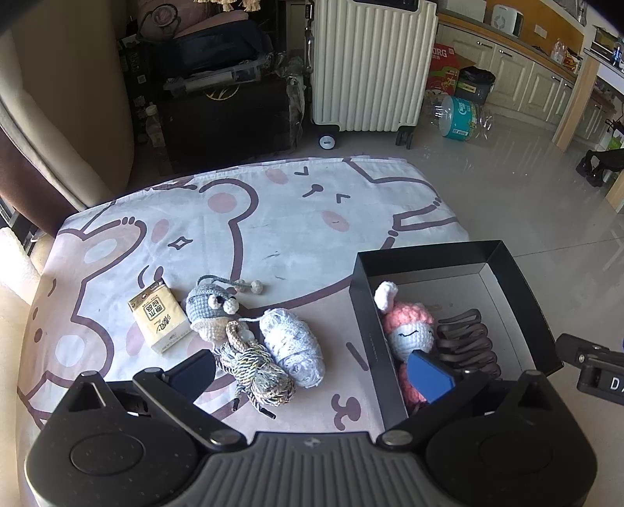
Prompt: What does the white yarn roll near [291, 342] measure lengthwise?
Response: 83 mm

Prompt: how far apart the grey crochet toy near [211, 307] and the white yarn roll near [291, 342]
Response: 87 mm

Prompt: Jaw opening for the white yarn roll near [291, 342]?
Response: 42 mm

